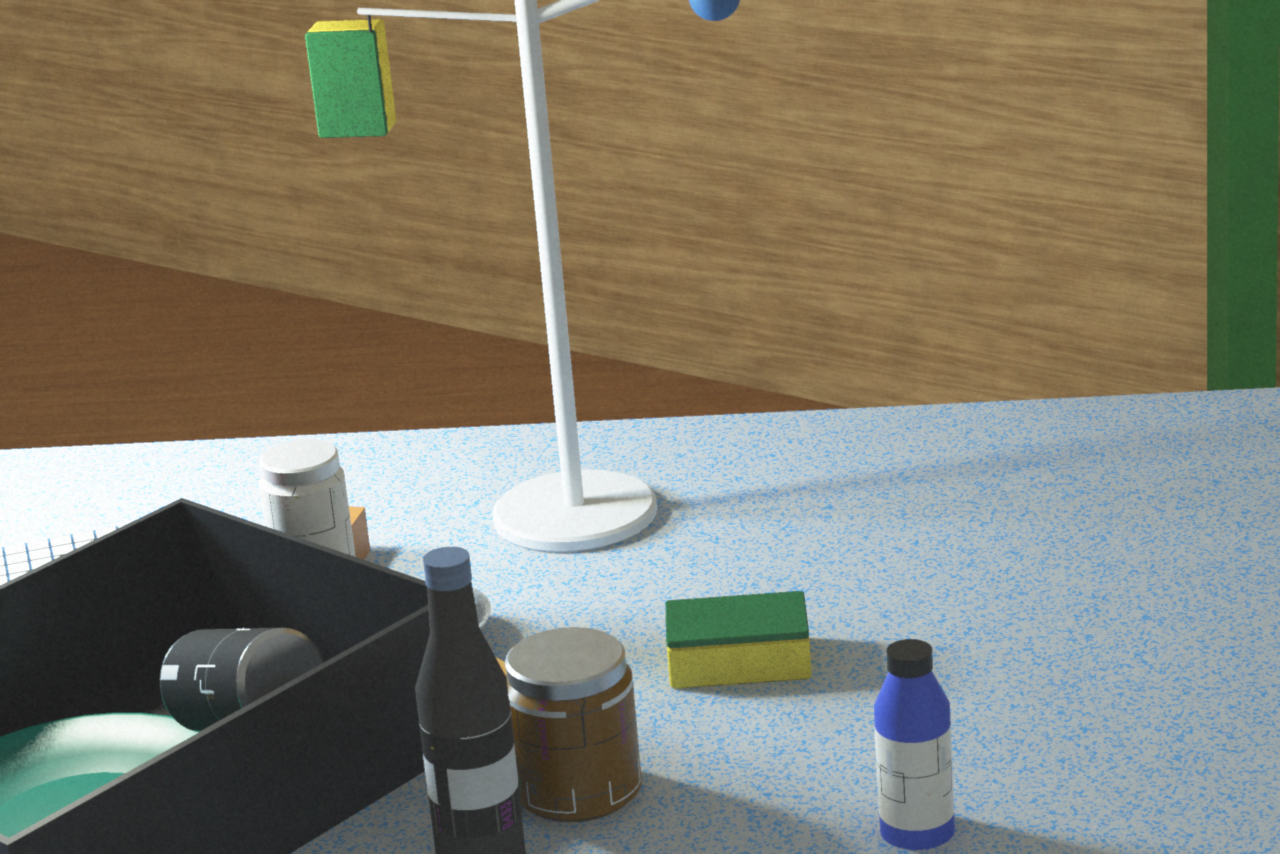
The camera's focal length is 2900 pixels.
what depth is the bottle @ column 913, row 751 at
1.89 m
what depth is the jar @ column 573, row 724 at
1.95 m
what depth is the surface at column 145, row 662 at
2.24 m
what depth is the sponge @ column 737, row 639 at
2.13 m
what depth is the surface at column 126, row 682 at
2.22 m
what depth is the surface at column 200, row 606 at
2.26 m
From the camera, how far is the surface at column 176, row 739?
2.09 m
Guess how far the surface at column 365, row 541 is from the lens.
2.39 m
